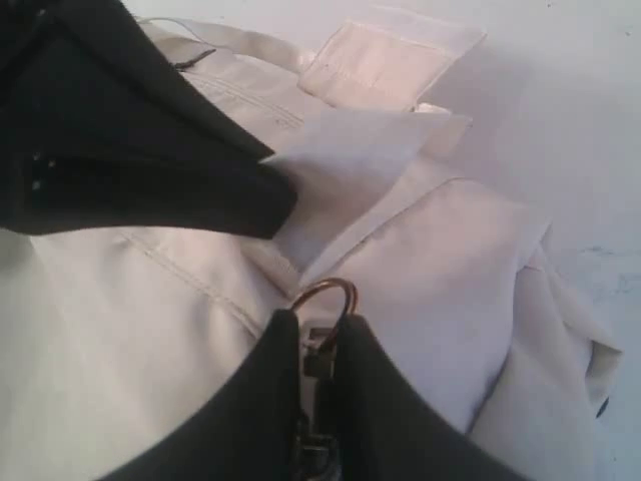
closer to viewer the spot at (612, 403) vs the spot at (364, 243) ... spot at (364, 243)
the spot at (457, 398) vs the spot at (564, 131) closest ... spot at (457, 398)
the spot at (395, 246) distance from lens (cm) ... 18.9
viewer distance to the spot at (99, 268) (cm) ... 23.6
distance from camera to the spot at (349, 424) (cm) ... 9.0
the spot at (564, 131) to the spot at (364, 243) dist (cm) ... 18.0
